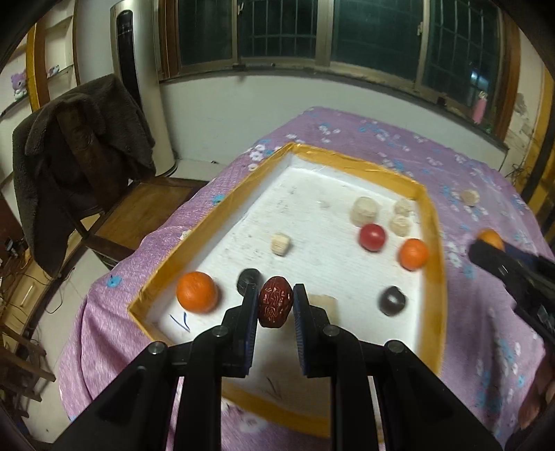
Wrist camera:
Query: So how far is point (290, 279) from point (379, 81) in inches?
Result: 51.0
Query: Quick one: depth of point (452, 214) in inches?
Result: 10.5
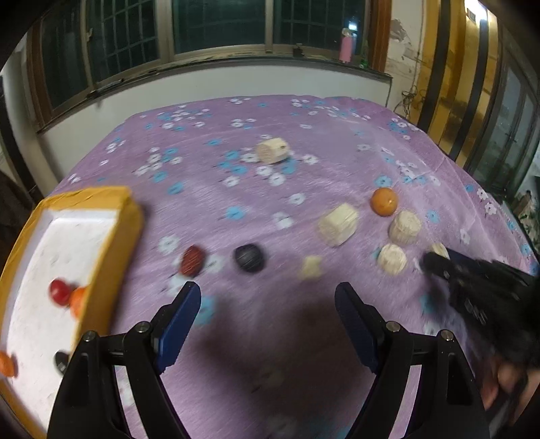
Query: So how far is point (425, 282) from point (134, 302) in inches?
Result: 10.4
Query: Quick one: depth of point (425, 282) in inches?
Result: 6.0
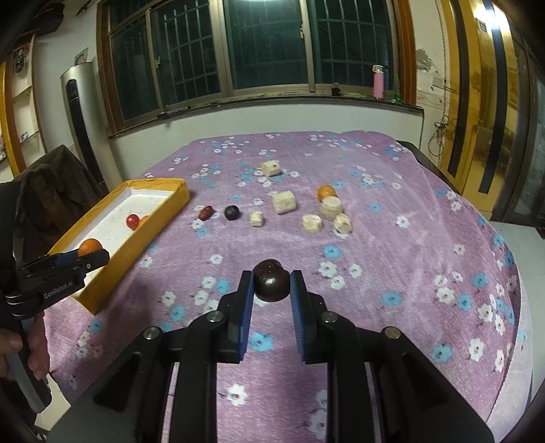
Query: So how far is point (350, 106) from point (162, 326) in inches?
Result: 54.2
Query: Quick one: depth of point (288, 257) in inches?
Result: 10.1
